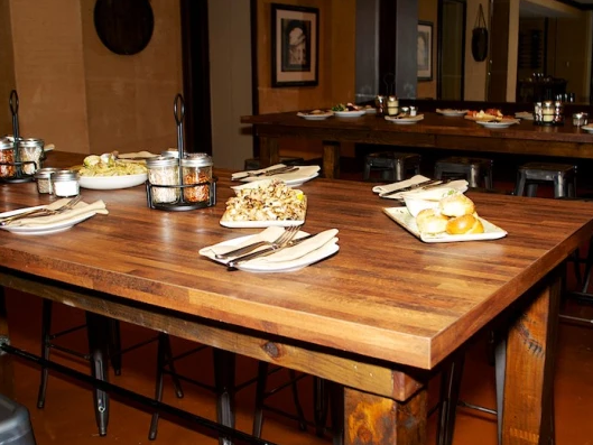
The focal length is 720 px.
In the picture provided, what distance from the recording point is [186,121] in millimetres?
7268

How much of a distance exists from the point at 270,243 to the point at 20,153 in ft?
4.58

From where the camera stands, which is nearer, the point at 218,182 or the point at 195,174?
the point at 195,174

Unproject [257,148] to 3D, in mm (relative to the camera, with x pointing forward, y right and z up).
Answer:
(8158, -445, 840)

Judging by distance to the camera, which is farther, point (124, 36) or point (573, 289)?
point (124, 36)

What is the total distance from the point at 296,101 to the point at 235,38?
3.28 ft

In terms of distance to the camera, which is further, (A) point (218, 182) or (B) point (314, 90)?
(B) point (314, 90)

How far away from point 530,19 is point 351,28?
2.40 meters

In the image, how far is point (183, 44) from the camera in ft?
22.7

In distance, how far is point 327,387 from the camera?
2.72 metres

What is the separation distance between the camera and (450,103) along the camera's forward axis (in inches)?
331

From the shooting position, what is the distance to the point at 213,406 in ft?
9.58

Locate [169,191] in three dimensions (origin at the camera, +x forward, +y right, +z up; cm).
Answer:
(201, -35, 9)

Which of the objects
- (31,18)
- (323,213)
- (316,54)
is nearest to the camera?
(323,213)

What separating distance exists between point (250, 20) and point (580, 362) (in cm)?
548

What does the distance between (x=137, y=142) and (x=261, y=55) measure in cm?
190

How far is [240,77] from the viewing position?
26.1 ft

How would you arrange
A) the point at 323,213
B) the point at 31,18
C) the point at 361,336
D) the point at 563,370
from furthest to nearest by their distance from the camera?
1. the point at 31,18
2. the point at 563,370
3. the point at 323,213
4. the point at 361,336

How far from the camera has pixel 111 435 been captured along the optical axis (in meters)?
2.71

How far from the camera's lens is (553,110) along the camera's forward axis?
414cm

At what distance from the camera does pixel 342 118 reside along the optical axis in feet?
15.7

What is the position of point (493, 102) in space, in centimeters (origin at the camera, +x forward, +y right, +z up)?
(806, 222, 135)

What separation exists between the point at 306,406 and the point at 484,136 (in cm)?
185
